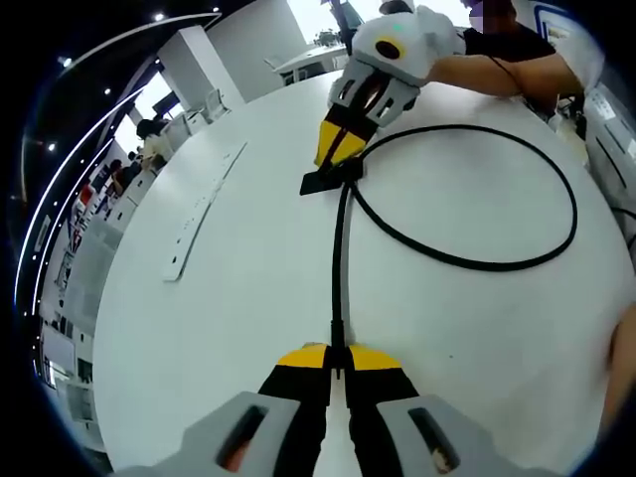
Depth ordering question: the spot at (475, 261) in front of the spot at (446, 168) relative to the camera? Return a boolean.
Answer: true
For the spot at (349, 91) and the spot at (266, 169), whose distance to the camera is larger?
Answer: the spot at (266, 169)
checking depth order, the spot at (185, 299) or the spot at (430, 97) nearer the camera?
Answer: the spot at (185, 299)
